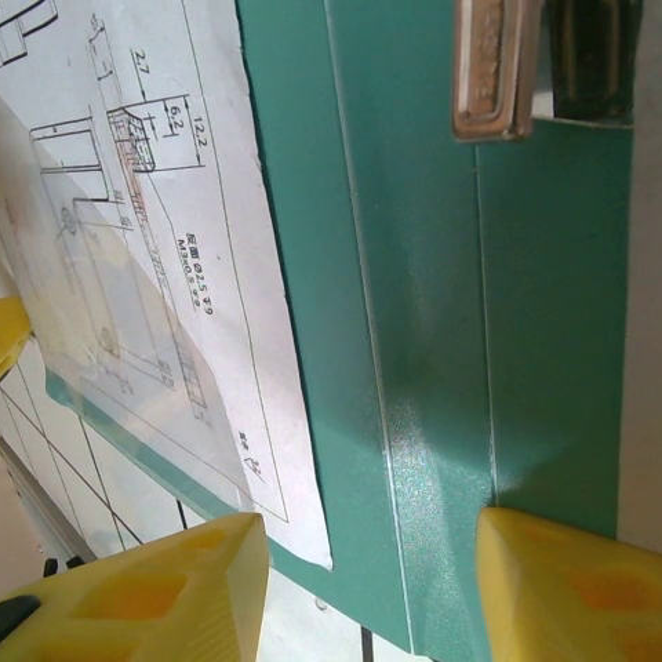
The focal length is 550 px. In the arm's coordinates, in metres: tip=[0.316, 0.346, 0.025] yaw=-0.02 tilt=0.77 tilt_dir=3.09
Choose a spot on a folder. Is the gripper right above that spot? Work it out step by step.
Folder: pixel (429, 345)
Going straight down, the gripper lands at: (407, 509)
Offset right in the image ≈ 0.003 m
Offset up in the image ≈ 0.034 m
Image right, in the arm's axes = (cos(yaw), sin(yaw)) = (cos(-0.02), sin(-0.02)) = (1.000, -0.020)
Image up, in the arm's axes = (-sin(yaw), cos(yaw)) = (0.020, 1.000)
Move = offset right × image right + offset up × image up = 0.003 × (1.000, -0.020) + 0.034 × (0.020, 1.000) = (0.004, 0.034) m
Target = tip + move = (0.316, 0.346) + (0.004, 0.034) = (0.320, 0.380) m
Length of the move = √(0.004² + 0.034²) = 0.034 m
Lined up (within 0.02 m)? 0.034 ≥ 0.02, so no
